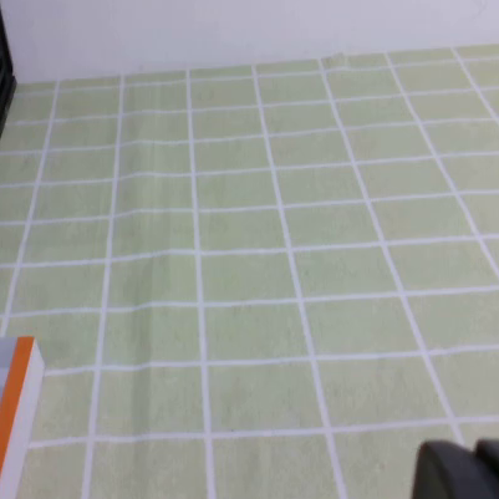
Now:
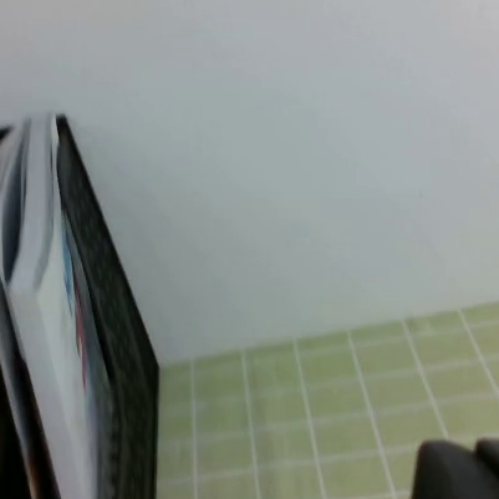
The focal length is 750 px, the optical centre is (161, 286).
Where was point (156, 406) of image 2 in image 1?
[3, 120]
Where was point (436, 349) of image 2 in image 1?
[353, 85]
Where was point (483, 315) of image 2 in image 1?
[412, 59]
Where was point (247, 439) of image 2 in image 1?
[110, 154]
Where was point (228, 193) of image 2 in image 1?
out of view
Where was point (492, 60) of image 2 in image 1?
out of view
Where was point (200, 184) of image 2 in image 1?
out of view
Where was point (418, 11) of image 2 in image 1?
out of view
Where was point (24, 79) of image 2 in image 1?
out of view
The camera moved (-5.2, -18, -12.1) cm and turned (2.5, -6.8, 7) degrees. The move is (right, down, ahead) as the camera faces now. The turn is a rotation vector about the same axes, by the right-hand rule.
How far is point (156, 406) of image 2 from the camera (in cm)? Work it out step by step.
Same point in image 1: (3, 120)
Lens distortion: small
With the camera's turn undone = (3, 120) rotated by (-2.5, 6.8, -7) degrees = (78, 171)
Parallax in y = 171 - 406 = -235 px
Pixels from centre = 171 - 286 = -115 px
Depth = (focal length * move down - pixels from centre * move ahead) / parallax = (750 * (-18) - (-115) * (-12.1)) / (-235) = (-13500 - 1391.5) / (-235) = -14891.5 / (-235) = 63.4 cm
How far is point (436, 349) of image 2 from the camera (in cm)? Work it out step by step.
Same point in image 1: (353, 85)
Lens distortion: small
With the camera's turn undone = (353, 85) rotated by (-2.5, 6.8, -7) degrees = (423, 85)
Parallax in y = 85 - 349 = -264 px
Pixels from centre = 85 - 286 = -201 px
Depth = (focal length * move down - pixels from centre * move ahead) / parallax = (750 * (-18) - (-201) * (-12.1)) / (-264) = (-13500 - 2432.1) / (-264) = -15932.1 / (-264) = 60.3 cm
